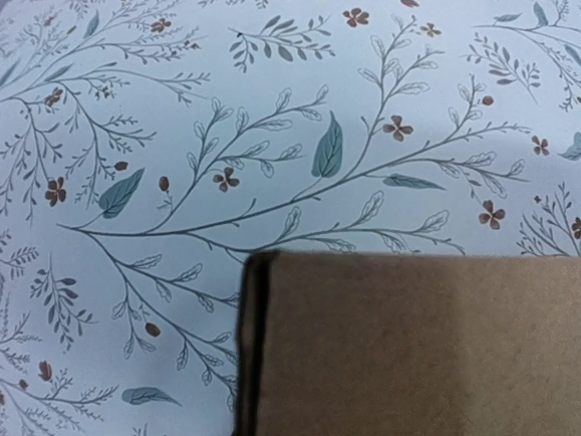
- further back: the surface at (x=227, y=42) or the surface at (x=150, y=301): the surface at (x=227, y=42)
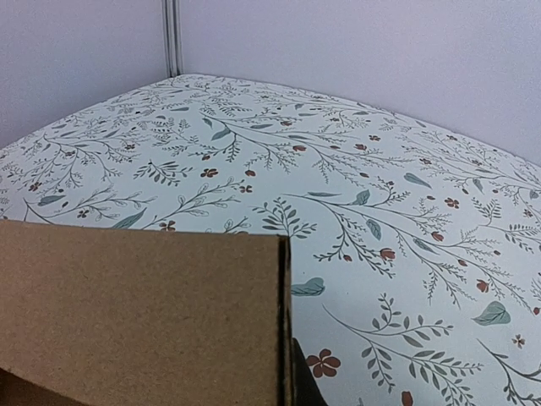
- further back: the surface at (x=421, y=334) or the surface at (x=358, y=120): the surface at (x=358, y=120)
